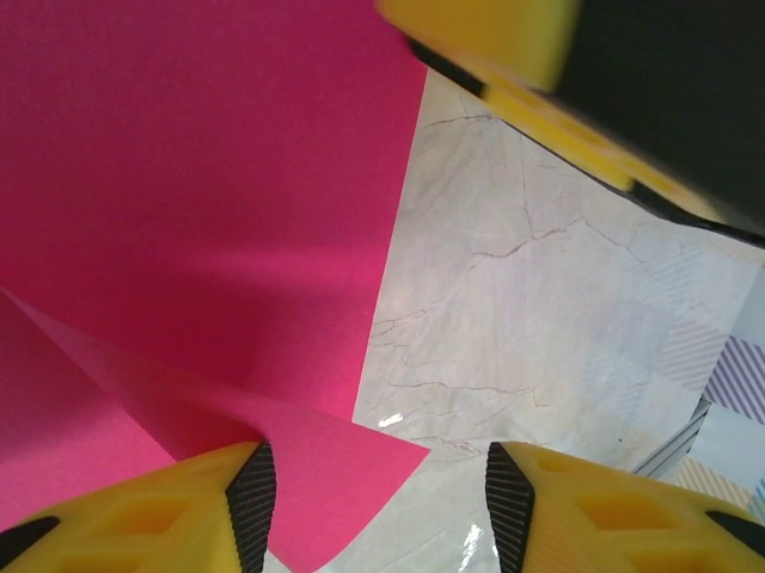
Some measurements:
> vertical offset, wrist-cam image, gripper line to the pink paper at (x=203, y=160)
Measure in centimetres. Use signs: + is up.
5.5
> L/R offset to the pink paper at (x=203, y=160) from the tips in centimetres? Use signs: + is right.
-3.5
